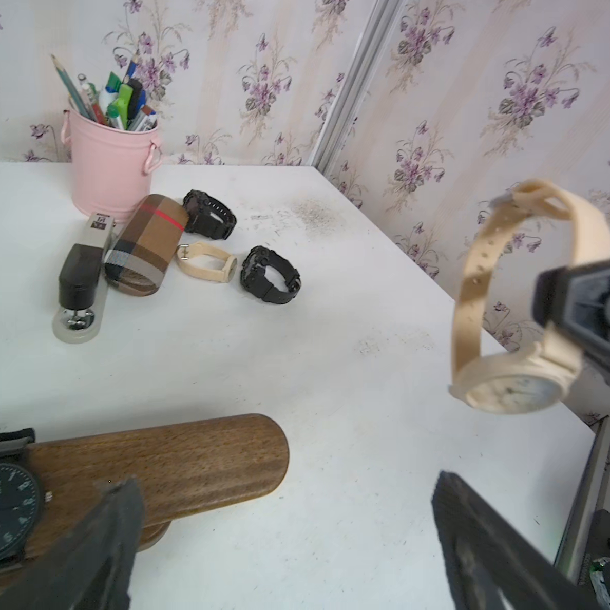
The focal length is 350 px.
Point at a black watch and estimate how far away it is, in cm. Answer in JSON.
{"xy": [210, 217], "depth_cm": 46.1}
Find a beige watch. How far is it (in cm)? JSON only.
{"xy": [518, 382], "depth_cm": 11.0}
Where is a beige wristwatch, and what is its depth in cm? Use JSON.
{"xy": [189, 251], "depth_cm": 44.3}
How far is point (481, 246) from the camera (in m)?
0.136
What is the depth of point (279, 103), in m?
0.700
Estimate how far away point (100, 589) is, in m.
0.080
